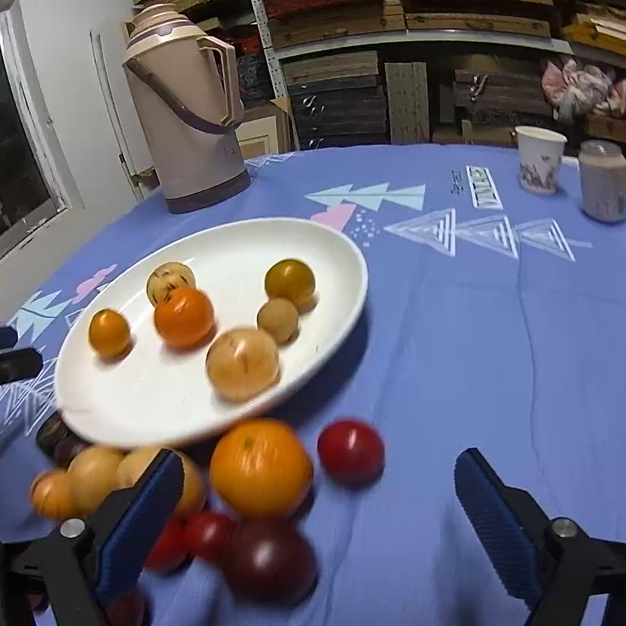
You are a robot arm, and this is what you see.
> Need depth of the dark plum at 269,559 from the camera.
0.120 meters.
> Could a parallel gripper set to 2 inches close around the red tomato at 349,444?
Yes.
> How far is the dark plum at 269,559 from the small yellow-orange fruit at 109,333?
0.219 meters.
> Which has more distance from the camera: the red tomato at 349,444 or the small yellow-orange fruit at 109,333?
The small yellow-orange fruit.
